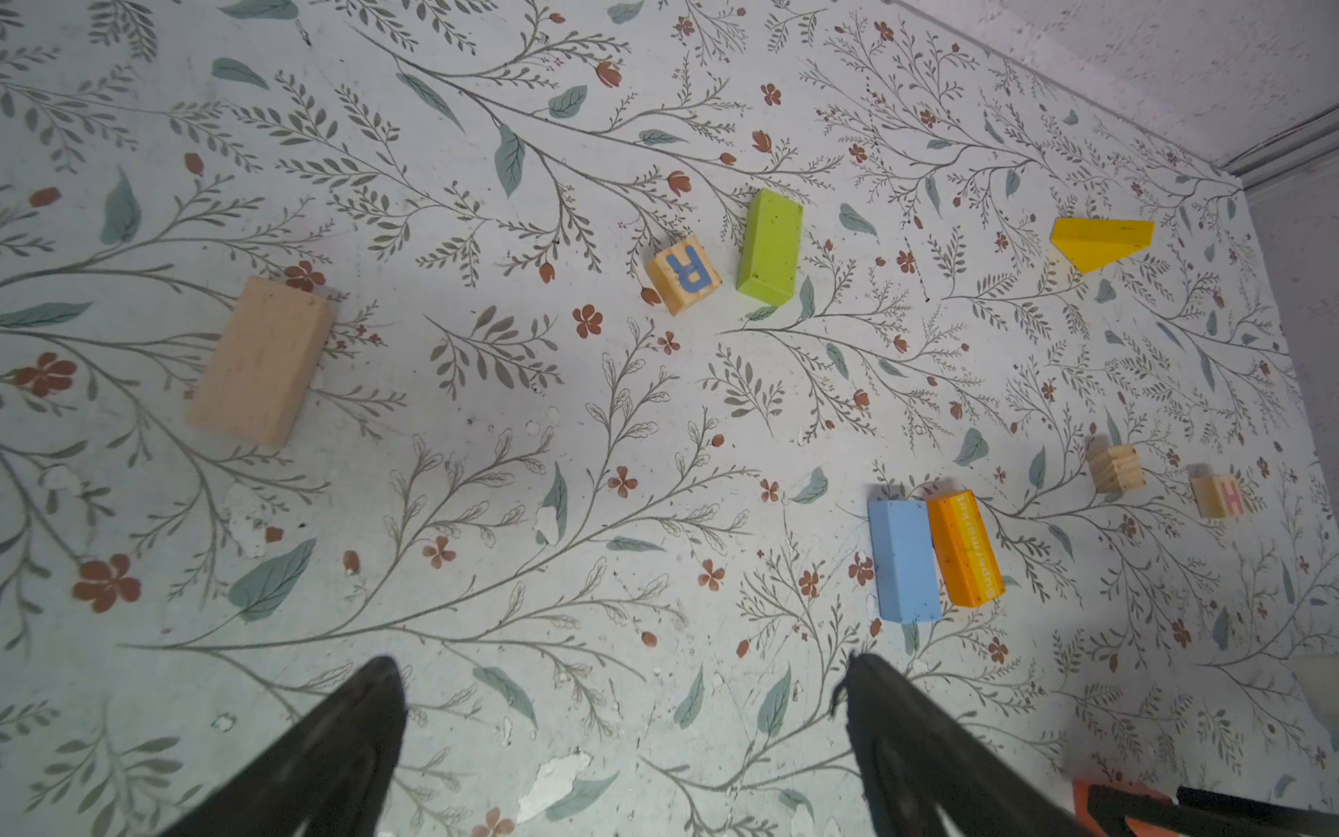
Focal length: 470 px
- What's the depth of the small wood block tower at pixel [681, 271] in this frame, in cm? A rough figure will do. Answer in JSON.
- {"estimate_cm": 25}
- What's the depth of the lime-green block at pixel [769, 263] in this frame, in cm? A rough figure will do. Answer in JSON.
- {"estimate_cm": 27}
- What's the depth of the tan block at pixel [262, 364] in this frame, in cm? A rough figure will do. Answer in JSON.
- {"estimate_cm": 18}
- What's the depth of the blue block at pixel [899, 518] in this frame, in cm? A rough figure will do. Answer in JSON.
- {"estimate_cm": 26}
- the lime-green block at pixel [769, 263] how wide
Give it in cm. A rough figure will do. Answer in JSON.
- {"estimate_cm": 3}
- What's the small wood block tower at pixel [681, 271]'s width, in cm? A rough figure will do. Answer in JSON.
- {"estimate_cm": 3}
